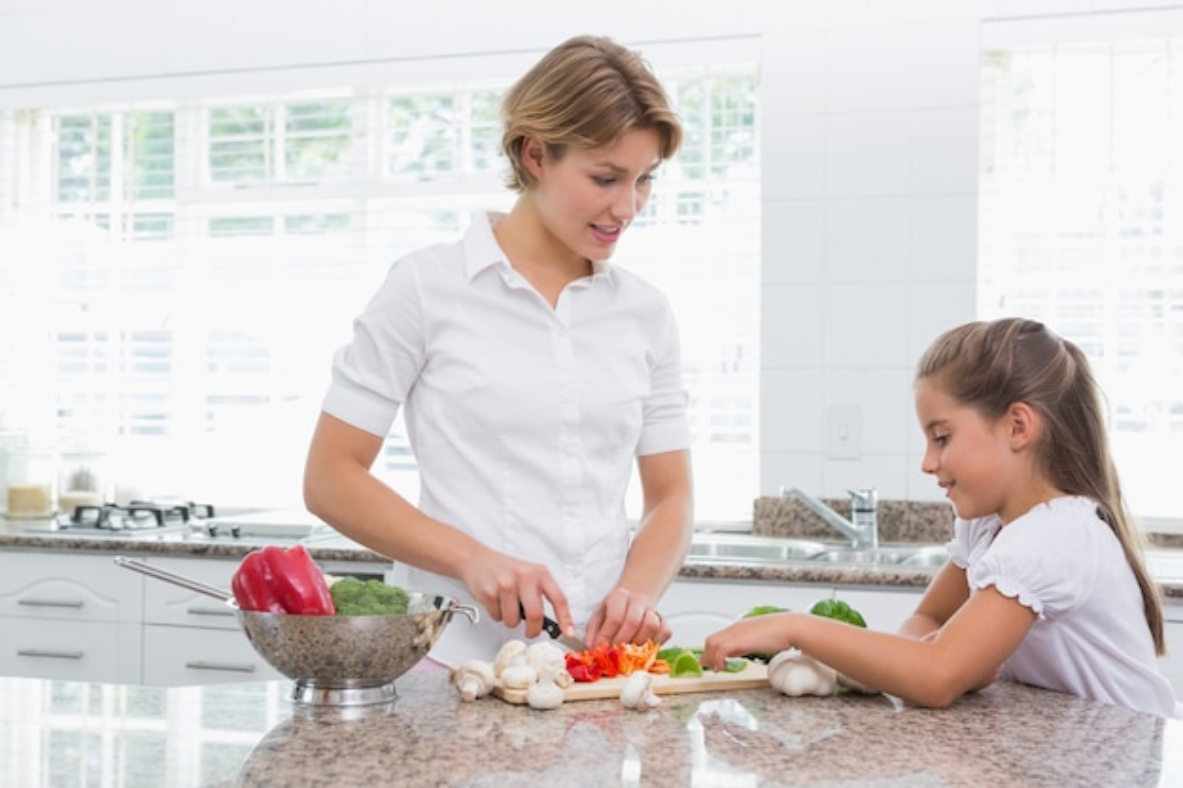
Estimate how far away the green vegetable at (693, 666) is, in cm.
153.8
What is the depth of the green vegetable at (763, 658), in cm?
161.6
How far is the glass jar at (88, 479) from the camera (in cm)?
395.9
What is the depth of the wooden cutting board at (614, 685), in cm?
150.3
